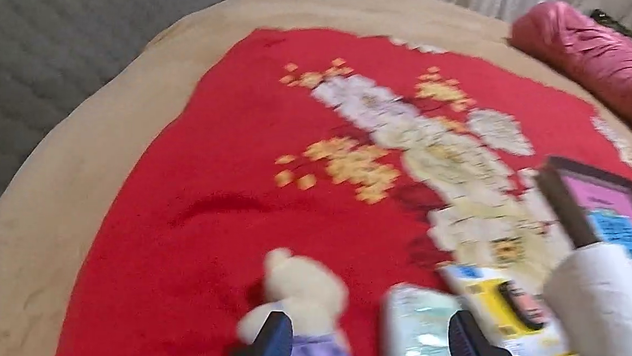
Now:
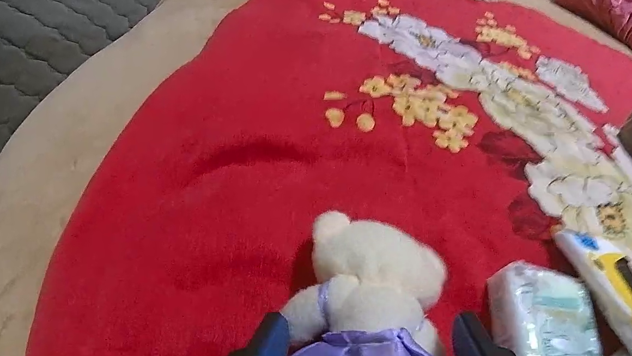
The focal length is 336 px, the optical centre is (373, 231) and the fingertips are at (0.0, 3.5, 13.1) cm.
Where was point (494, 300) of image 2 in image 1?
[381, 311]
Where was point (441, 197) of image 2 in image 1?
[356, 239]
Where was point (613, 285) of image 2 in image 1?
[485, 302]
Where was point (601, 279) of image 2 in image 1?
[471, 298]
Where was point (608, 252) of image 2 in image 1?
[490, 278]
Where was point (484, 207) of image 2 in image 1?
[388, 246]
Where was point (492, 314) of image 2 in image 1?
[379, 320]
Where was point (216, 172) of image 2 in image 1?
[195, 217]
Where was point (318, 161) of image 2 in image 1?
[270, 210]
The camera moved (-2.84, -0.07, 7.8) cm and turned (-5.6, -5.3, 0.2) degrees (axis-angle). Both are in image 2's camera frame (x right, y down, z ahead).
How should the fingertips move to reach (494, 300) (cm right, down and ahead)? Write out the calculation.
Same point in image 1: (381, 311)
Lens distortion: too large to triangulate
Estimated depth ~ 14.5 cm
Right of the camera ~ 5.6 cm
Down from the camera ~ 3.2 cm
From the fingertips = (right, down, depth) - fingertips = (5.6, 3.2, 14.5) - (0.0, 3.5, 13.1) = (5.6, -0.3, 1.4) cm
Between the fingers? no
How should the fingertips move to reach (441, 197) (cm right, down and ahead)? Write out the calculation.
Same point in image 1: (356, 239)
Lens distortion: small
Without the rotation = (356, 239) rotated by (5.6, 5.3, -0.2) degrees = (387, 206)
Parallax in x = 387 - 441 = -54 px
Pixels from centre = 387 - 373 = 14 px
Depth = (focal length * move right - pixels from centre * move ahead) / parallax = (336 * (-2.84) - 14 * 7.8) / (-54) = (-954.24 - 109.2) / (-54) = -1063.44 / (-54) = 19.7 cm
Right of the camera = (x - centre x) * depth / focal length = (441 - 373) * 19.7 / 336 = 4.0 cm
Down from the camera = (y - centre y) * depth / focal length = (197 - 231) * 19.7 / 336 = -2.0 cm
From the fingertips = (right, down, depth) - fingertips = (4.0, -2.0, 19.7) - (0.0, 3.5, 13.1) = (4.0, -5.5, 6.6) cm
Between the fingers? no
